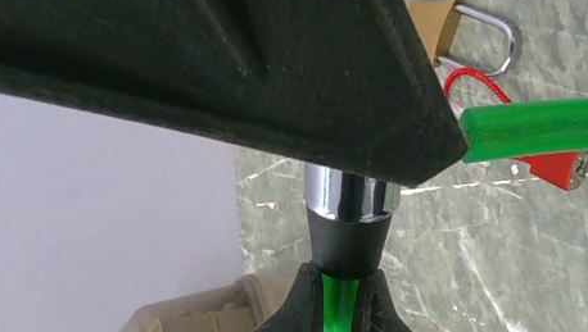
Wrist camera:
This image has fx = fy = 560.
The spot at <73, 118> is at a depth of 68 centimeters.
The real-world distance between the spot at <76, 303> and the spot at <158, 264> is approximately 10 centimeters.
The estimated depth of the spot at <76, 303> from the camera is 66 centimeters.
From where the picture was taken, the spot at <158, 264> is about 71 centimeters away.
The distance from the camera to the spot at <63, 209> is 66 centimeters.
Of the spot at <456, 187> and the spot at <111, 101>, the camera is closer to the spot at <111, 101>.
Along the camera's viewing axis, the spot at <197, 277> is 74 centimeters out.
